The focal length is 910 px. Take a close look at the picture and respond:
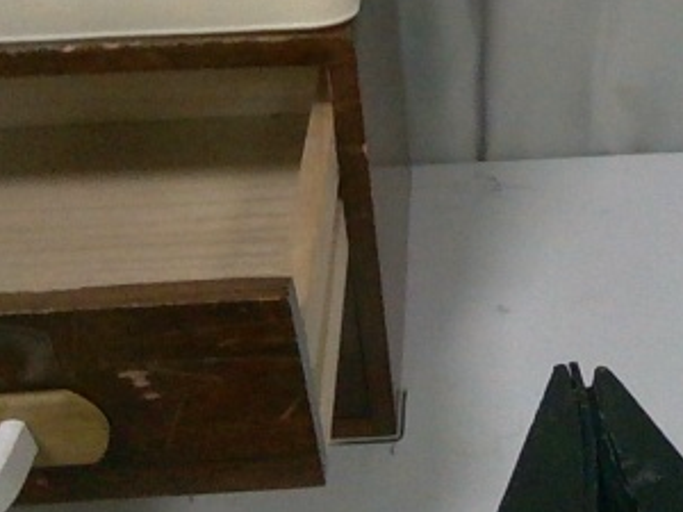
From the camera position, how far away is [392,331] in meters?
0.44

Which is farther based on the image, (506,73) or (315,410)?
(506,73)

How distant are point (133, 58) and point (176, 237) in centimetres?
7.2

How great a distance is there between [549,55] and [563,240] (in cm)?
12.6

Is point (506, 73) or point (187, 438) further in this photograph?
point (506, 73)

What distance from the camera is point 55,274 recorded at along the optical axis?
0.36 m

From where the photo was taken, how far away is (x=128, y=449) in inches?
10.14

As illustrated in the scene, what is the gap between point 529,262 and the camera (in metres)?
0.57

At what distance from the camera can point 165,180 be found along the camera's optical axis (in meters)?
0.40

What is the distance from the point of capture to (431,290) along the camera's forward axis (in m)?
0.55

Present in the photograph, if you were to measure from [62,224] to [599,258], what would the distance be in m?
0.33

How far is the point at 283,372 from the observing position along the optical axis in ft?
0.79

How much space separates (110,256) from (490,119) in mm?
342

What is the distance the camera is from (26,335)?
0.24m

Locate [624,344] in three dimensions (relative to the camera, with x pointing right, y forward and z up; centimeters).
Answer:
(15.7, 49.3, -5.0)

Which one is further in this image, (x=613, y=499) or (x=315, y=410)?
(x=315, y=410)

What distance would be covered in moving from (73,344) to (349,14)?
0.16 meters

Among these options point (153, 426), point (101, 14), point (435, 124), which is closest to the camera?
point (153, 426)

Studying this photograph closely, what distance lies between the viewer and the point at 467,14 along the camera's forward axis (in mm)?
583

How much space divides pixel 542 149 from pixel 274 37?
0.35 metres

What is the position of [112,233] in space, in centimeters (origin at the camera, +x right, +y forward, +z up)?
(-8.9, 37.6, 1.0)

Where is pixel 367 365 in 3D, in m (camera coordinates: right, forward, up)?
(0.013, 0.429, -0.050)

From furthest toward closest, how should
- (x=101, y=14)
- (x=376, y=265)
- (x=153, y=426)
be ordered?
(x=376, y=265), (x=101, y=14), (x=153, y=426)
